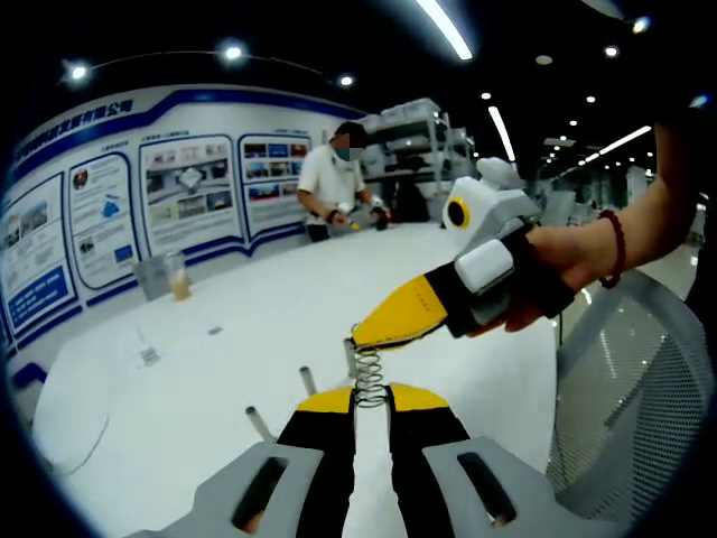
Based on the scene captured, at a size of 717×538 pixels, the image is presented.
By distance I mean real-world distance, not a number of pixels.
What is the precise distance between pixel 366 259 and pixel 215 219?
175.6cm

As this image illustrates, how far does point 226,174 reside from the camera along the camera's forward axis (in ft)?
6.057

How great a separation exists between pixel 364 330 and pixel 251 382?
267 millimetres

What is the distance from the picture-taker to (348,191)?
1598 mm

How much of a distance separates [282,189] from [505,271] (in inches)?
104.12

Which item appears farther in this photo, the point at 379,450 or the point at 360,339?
the point at 379,450

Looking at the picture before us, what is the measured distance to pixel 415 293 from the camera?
12.2 centimetres

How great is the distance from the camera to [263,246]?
233.8 cm

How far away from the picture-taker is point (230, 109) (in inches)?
65.64

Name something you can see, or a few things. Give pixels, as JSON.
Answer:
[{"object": "mesh chair", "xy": [627, 391]}]

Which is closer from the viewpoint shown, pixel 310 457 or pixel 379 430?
pixel 310 457

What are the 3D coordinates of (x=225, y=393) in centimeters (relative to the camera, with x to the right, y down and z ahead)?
(-19.6, 16.8, 26.4)

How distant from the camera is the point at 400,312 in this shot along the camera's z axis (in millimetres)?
120

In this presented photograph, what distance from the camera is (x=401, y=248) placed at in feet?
3.309

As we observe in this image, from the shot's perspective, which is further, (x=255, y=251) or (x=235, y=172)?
(x=255, y=251)

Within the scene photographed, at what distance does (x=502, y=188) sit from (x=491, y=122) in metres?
5.762

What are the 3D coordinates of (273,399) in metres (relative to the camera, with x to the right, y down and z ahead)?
(-0.116, 0.160, 0.260)

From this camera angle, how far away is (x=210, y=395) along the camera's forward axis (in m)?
0.257
